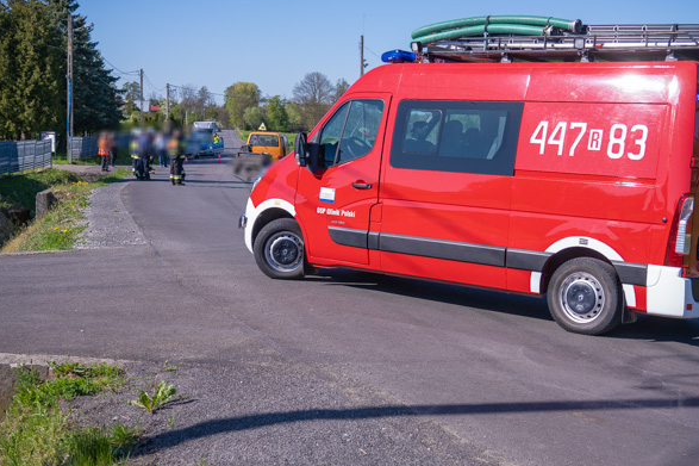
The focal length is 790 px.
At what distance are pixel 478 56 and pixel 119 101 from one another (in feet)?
200

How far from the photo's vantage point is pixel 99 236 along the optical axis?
1380 centimetres

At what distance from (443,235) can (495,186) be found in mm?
797

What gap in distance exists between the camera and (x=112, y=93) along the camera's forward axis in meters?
61.6

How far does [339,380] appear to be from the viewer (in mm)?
5837

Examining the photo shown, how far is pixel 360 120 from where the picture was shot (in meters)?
9.08

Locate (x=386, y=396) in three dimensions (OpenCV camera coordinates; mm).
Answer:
(260, 1137, 5503)

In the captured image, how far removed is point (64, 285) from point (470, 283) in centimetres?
477

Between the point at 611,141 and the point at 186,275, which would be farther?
the point at 186,275

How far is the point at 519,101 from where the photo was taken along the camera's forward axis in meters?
7.78

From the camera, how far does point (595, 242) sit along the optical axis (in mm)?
7165

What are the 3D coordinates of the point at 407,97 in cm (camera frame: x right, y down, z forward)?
(65, -150, 868)

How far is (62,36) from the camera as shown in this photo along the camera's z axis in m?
51.5

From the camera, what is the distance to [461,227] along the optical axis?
8.14m

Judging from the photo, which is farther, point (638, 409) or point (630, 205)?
point (630, 205)

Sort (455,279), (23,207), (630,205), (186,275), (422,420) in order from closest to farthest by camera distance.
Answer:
(422,420) → (630,205) → (455,279) → (186,275) → (23,207)

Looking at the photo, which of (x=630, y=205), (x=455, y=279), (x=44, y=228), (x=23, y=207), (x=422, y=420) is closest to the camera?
(x=422, y=420)

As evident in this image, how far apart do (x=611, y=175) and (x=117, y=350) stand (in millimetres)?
4570

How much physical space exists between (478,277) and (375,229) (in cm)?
137

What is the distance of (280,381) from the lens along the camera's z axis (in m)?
5.76

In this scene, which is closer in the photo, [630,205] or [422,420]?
[422,420]

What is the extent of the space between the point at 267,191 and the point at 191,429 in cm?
538

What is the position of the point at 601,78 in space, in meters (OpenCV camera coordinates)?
(2.35, -1.44, 7.23)
